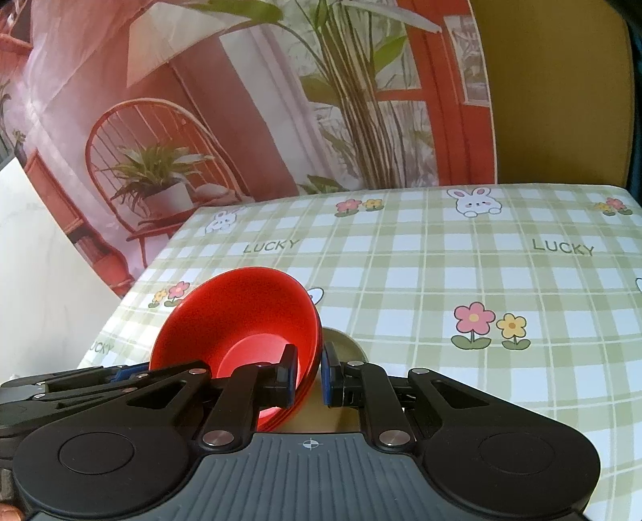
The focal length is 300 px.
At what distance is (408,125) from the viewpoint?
43.8 cm

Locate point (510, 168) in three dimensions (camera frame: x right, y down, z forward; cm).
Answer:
(39.1, -21.0, 44.9)

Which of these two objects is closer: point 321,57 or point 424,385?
point 424,385

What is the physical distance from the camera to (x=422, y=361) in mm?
255

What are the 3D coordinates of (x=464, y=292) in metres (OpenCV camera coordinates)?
(0.169, 0.016, 0.290)

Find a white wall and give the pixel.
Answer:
(36,273)

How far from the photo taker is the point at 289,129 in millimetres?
513

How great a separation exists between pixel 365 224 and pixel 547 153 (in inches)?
16.12

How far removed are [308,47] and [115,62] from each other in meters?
0.407

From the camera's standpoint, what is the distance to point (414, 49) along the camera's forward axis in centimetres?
33.7

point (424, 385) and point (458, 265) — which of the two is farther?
point (458, 265)

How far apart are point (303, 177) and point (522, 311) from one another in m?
0.483

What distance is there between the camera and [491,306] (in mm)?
265

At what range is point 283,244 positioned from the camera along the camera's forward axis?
1.529ft

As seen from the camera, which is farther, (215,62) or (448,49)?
(215,62)

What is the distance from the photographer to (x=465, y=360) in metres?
0.239

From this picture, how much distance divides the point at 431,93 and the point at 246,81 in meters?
0.316

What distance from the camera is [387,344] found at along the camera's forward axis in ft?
0.926
